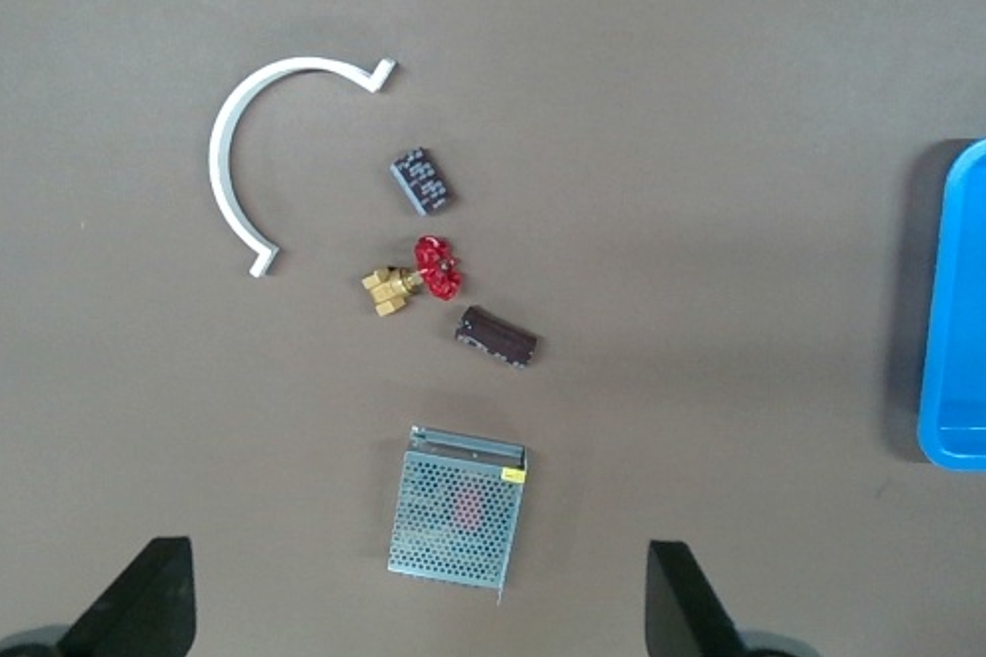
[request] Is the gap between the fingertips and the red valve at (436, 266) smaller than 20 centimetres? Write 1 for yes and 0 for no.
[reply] 0
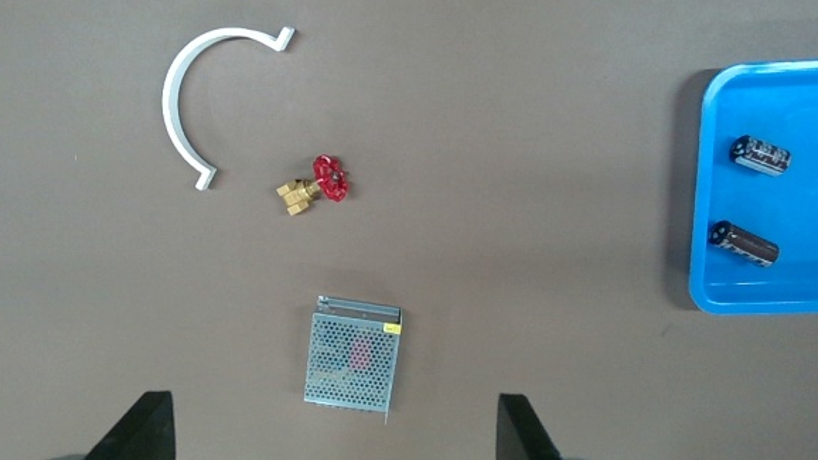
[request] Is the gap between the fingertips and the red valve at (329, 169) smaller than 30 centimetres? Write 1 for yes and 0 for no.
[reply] 0
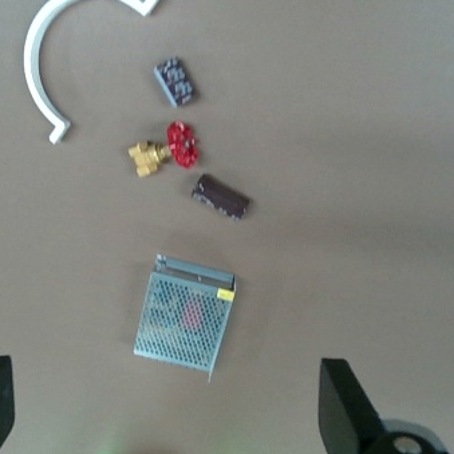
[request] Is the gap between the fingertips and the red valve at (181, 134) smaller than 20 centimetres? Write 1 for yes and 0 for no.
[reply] 0
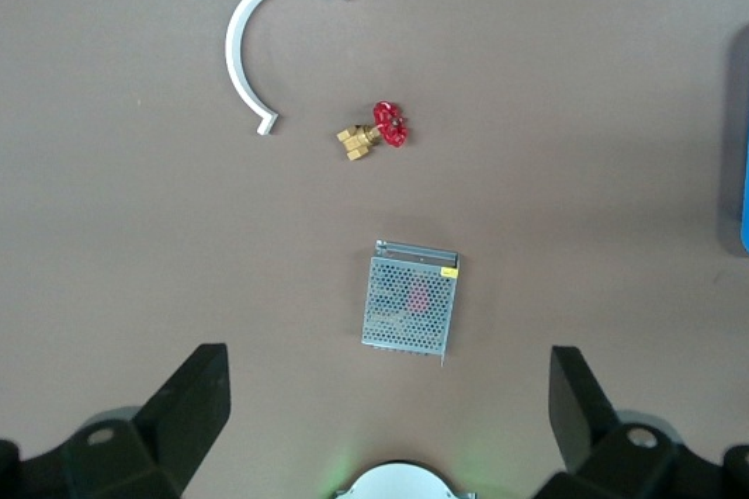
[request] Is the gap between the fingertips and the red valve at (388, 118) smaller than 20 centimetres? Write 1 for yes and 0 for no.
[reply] 0
